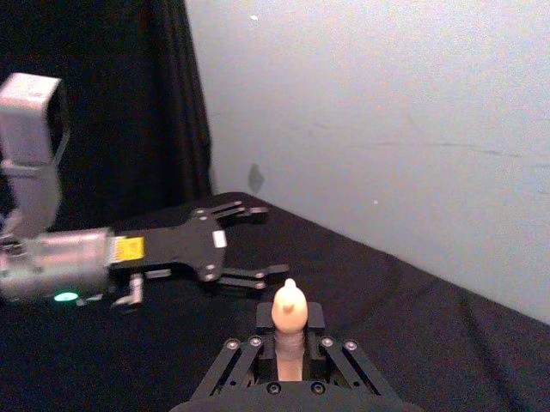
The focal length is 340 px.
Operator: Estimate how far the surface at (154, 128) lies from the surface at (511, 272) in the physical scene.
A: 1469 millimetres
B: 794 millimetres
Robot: B
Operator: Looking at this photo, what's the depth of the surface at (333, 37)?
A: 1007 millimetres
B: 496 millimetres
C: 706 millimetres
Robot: B
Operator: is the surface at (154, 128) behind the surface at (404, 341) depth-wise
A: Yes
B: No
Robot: A
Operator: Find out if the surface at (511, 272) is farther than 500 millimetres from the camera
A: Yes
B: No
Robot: B
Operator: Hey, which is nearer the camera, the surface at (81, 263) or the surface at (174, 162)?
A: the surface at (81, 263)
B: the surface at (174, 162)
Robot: A
